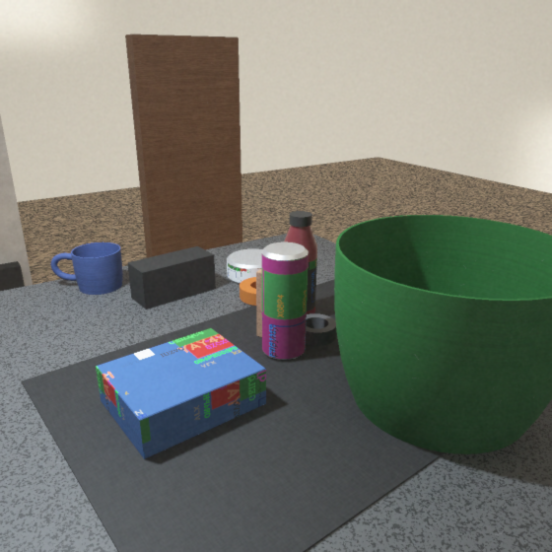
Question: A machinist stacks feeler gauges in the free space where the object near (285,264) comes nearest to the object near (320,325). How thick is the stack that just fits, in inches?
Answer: 0.2

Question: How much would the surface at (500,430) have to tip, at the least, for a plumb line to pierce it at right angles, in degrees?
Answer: 74

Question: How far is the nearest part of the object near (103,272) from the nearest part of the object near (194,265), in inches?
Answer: 1.5

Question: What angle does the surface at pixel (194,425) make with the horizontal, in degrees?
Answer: 90

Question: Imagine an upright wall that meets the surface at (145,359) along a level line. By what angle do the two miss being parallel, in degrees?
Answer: 90

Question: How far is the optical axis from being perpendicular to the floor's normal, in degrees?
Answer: 23

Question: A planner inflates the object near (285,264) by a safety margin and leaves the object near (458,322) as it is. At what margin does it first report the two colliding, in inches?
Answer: 1.8

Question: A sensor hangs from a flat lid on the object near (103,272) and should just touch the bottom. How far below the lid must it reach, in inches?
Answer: 2.1

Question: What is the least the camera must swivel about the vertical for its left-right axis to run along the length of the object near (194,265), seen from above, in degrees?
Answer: 38

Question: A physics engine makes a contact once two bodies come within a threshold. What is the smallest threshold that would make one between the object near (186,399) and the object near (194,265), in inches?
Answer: 7.0

